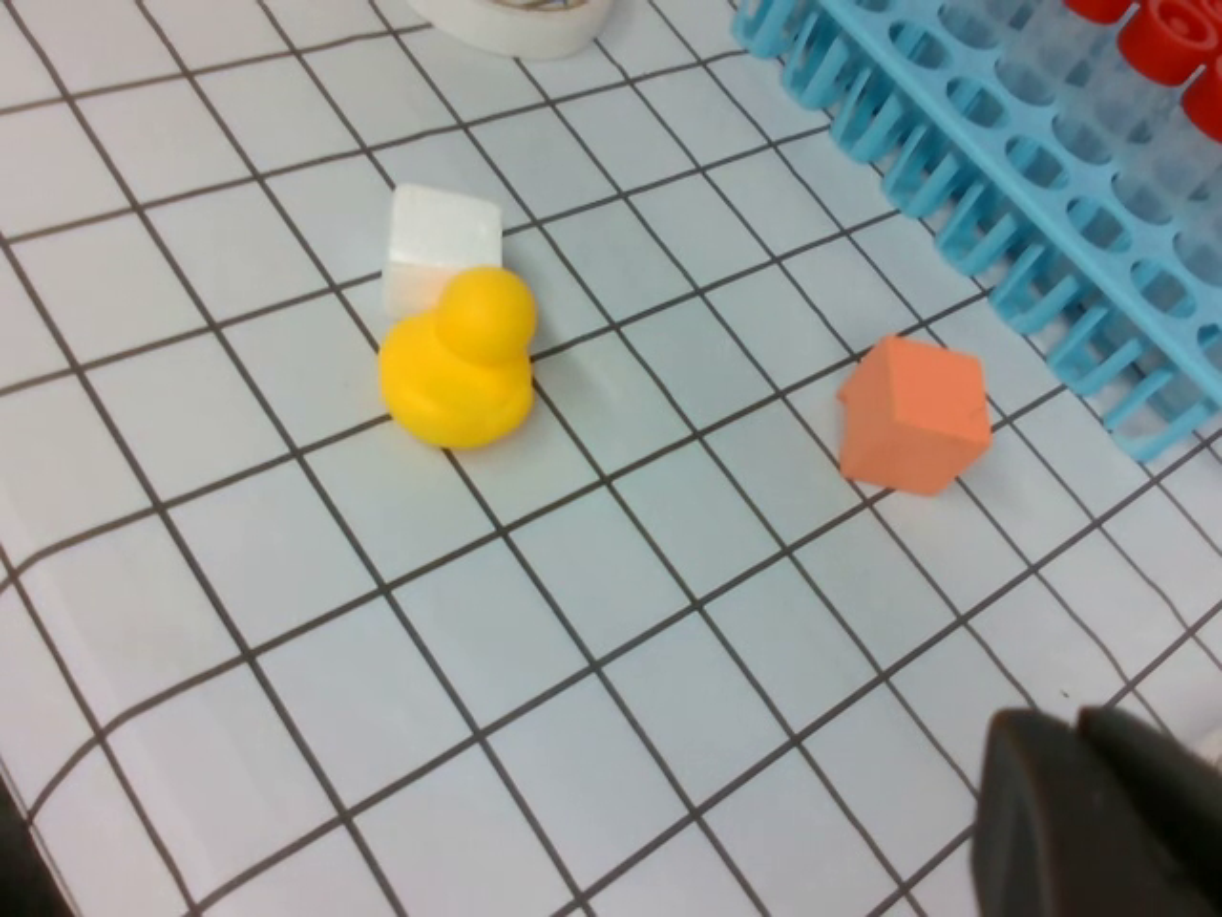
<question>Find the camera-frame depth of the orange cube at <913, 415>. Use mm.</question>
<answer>361</answer>
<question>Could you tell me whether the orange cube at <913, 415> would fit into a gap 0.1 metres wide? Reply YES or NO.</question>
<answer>YES</answer>
